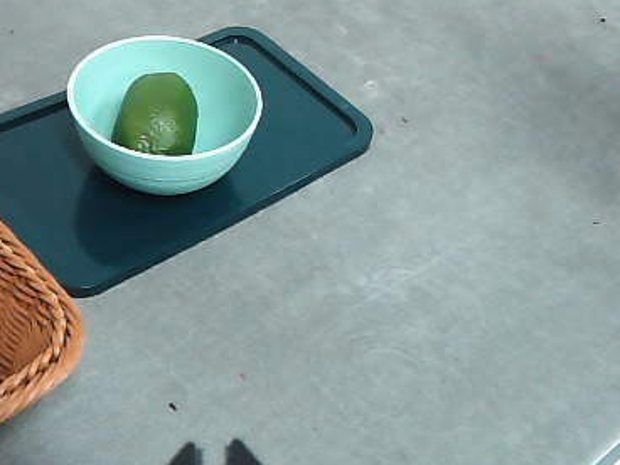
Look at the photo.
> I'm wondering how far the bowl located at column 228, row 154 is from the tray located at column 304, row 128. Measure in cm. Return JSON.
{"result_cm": 10.6}
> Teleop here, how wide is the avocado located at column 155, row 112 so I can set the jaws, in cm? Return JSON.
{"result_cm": 5.0}
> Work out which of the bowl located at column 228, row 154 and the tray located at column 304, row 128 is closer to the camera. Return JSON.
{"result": "bowl"}
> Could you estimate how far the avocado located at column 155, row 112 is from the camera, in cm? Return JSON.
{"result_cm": 47.4}
